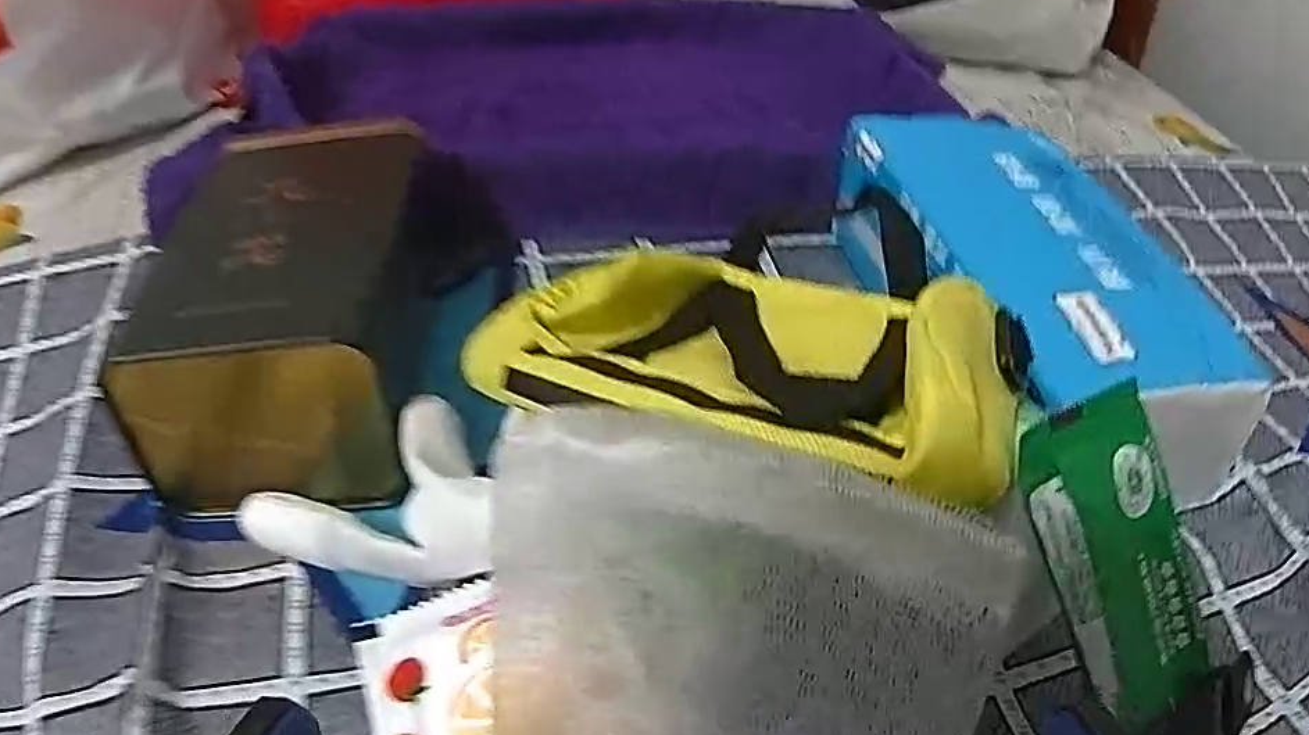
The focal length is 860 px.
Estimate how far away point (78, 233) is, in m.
0.33
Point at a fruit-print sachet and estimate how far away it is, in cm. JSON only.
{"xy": [433, 734], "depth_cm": 17.5}
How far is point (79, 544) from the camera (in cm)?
20.6
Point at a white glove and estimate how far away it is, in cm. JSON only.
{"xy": [447, 519], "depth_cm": 18.5}
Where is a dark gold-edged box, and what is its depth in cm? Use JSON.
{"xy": [268, 319], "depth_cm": 19.0}
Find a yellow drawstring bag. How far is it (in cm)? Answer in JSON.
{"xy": [769, 359], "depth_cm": 17.1}
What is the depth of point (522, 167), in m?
0.30
